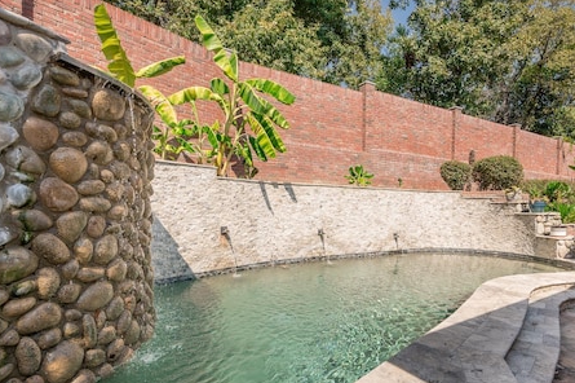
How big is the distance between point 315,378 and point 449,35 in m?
21.2

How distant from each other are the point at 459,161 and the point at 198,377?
1484 cm

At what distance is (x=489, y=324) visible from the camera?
314 centimetres

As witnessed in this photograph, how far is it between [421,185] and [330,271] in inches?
309

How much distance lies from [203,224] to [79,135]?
4.82m

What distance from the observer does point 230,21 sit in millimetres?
16041

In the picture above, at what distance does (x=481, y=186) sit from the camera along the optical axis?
1426 centimetres

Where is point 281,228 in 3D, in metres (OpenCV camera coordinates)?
(-0.11, 1.01, 8.83)

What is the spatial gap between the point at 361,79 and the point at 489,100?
34.9 ft

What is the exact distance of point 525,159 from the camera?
1672 cm

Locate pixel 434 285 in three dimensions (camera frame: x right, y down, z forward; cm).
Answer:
(306, 195, 633)

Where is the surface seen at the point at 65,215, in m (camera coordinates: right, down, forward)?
(-1.66, 0.20, 2.81)

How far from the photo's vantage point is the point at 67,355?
9.01ft

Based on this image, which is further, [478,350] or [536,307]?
[536,307]

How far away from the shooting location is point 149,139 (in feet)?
14.7

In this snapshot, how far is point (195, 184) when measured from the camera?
7546 millimetres

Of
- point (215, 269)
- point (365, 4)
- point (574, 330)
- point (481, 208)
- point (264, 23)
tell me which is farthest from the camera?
point (365, 4)

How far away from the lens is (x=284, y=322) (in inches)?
178

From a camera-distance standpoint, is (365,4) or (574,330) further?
(365,4)

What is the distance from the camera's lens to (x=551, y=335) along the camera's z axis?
305cm

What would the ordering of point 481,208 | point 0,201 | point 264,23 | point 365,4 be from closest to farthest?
point 0,201 < point 481,208 < point 264,23 < point 365,4

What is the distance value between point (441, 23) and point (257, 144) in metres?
16.9

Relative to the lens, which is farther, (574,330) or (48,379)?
(574,330)
